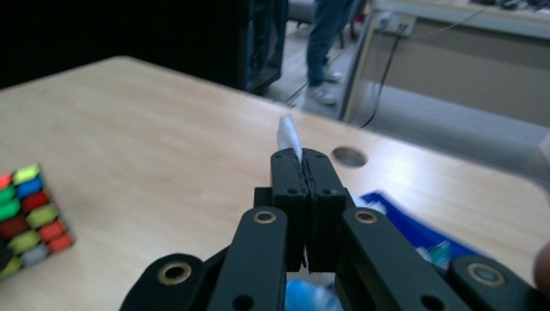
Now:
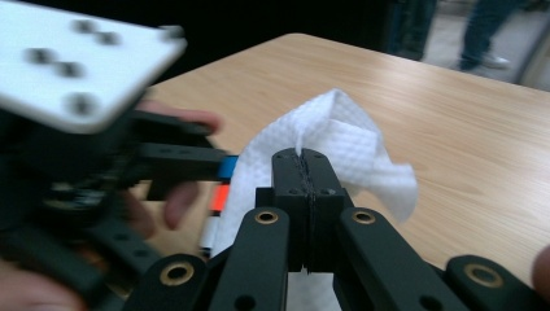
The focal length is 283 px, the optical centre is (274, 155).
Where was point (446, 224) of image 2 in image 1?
[199, 246]
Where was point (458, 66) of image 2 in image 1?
[309, 85]
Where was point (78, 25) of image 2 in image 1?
out of view
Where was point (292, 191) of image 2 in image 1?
on the gripper
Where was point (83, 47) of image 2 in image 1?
out of view
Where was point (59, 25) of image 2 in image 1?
out of view
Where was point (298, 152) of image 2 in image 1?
moved
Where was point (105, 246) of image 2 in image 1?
out of view
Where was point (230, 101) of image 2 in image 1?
[12, 138]
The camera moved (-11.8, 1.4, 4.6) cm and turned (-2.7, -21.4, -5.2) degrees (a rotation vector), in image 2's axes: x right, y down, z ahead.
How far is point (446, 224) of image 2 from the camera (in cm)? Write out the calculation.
Match in image 1: (199, 246)
Lens distortion: small
Corrected for the turn = (199, 246) rotated by (2.7, 21.4, 5.2) degrees = (300, 227)
Shift in x = 300 - 446 = -146 px
Pixels from centre = 300 - 274 = 26 px
Depth = (focal length * move right - pixels from centre * move ahead) / shift = (283 * (-11.8) - 26 * 4.6) / (-146) = (-3339.4 - 119.6) / (-146) = -3459 / (-146) = 23.7 cm
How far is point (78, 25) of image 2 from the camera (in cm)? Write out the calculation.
Match in image 1: out of view, so can't triangulate
Depth by eye ~ 7.1 cm
